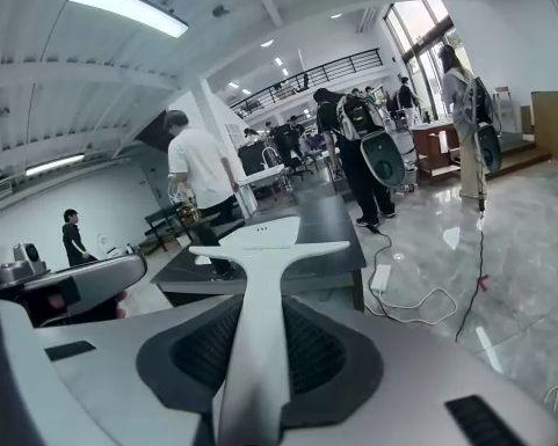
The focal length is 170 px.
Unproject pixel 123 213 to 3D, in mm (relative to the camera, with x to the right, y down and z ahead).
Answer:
(-4311, -207, 3826)

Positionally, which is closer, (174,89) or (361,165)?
(361,165)

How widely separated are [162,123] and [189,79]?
1.363 m

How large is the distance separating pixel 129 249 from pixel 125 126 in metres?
2.890

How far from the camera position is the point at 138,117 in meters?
2.461

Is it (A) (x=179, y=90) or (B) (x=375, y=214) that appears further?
(A) (x=179, y=90)

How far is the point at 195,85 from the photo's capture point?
2063mm

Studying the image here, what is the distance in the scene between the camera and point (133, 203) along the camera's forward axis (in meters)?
4.120

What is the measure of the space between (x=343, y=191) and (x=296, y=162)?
1.208 m

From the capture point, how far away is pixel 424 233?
4.361 feet

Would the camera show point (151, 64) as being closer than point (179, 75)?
Yes

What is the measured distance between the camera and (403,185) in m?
2.144

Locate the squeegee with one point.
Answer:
[267, 254]

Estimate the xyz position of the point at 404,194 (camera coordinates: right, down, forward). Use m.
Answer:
(1.620, -0.353, 2.013)

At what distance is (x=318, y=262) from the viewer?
42.6 centimetres

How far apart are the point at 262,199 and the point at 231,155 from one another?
0.974 meters

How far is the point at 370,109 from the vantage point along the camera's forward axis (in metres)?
1.230

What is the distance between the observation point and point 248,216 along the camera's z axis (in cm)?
272.7
